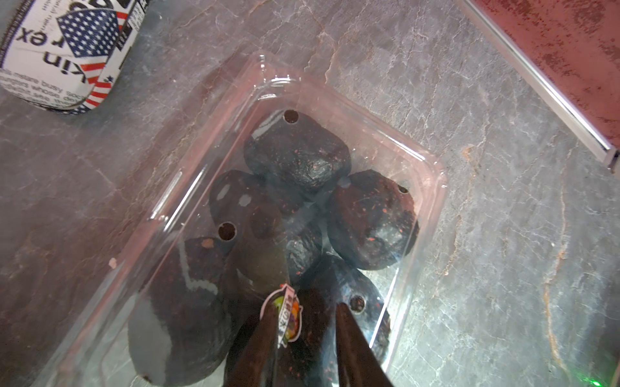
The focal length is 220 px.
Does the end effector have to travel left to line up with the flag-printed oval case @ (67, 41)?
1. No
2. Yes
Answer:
2.
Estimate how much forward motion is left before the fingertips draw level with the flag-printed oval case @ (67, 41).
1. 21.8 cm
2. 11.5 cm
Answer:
2.
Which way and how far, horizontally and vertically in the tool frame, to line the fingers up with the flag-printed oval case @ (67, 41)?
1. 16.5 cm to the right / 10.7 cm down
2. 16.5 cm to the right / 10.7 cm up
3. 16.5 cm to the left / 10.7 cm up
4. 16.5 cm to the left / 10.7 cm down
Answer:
3.
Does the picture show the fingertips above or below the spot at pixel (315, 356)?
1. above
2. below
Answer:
1.
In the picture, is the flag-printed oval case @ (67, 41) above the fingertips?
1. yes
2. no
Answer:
1.
